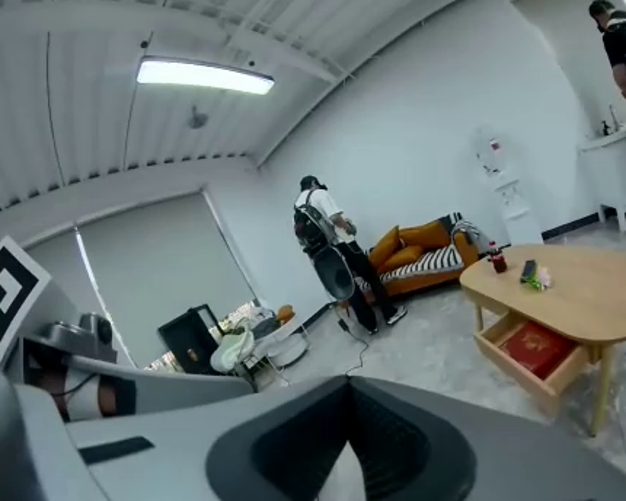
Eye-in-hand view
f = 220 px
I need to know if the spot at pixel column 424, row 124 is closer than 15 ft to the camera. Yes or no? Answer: yes
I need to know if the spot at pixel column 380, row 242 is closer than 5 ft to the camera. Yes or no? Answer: no
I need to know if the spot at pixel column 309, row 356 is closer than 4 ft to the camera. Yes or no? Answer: no
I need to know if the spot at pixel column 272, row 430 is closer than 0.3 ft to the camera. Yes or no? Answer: yes
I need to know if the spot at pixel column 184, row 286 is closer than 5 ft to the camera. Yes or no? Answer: no
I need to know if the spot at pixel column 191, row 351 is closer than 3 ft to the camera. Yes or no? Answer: no
